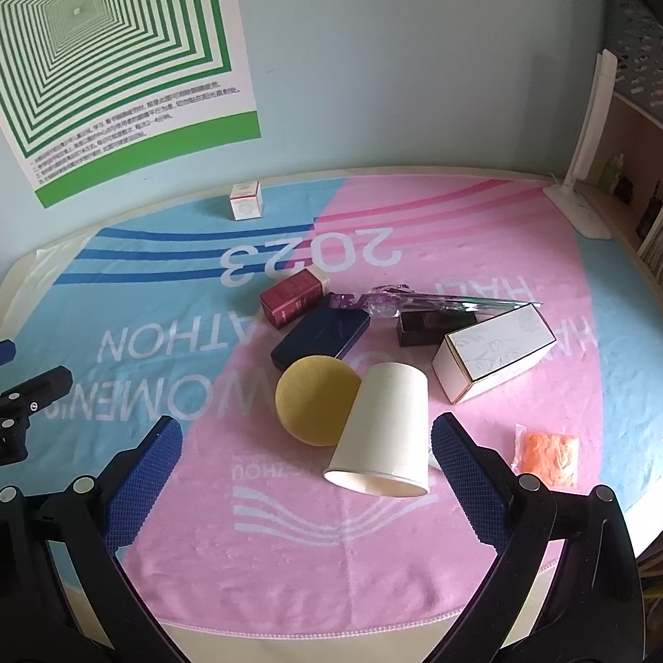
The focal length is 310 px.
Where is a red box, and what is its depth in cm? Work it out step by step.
Pixel: (295, 301)
Edge pixels: (265, 315), (326, 275)
Apparent span = √((326 - 265)² + (315 - 275)²) = 73 px
True span ≈ 7.3 cm
Depth = focal length × true span / apparent span = 310 × 7.3 / 73 = 31.0 cm
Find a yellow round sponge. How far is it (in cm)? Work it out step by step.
Pixel: (314, 401)
Edge pixels: (297, 439), (329, 356)
Apparent span = √((329 - 297)² + (439 - 356)²) = 89 px
True span ≈ 7.3 cm
Depth = focal length × true span / apparent span = 310 × 7.3 / 89 = 25.4 cm
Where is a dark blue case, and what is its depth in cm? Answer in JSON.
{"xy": [322, 336], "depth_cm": 28.3}
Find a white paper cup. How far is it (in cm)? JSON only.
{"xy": [383, 428], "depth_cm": 19.1}
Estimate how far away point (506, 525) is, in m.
0.05
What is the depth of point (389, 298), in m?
0.29
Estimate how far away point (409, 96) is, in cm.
38.6
